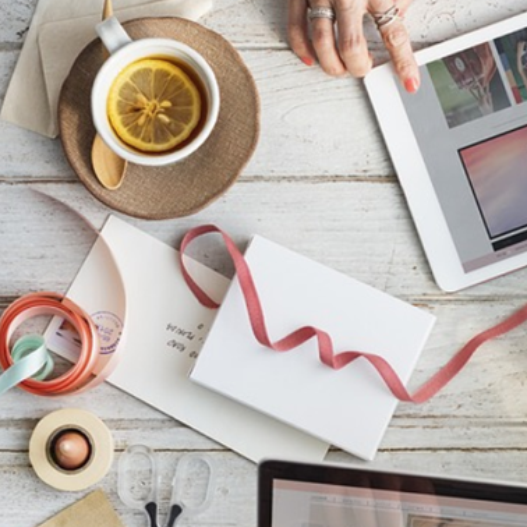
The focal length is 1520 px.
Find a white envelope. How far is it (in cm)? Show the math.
Position in the image: (172, 342)
Edges: (91, 248), (289, 459)
Span in the image = √((289 - 91)² + (459 - 248)²) = 289 px
Real span ≈ 20.7 cm
Depth = focal length × real span / span in the image = 1520 × 20.7 / 289 = 108.9 cm
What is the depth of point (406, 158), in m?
1.091
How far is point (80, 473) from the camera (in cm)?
108.3
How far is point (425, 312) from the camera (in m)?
1.089
